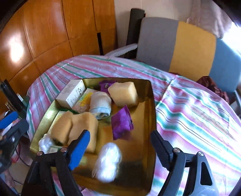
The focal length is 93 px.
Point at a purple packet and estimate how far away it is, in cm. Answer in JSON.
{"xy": [122, 124], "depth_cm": 16.7}
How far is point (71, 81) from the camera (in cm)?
27.9
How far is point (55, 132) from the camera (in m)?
0.15
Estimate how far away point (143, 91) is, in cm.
27.5
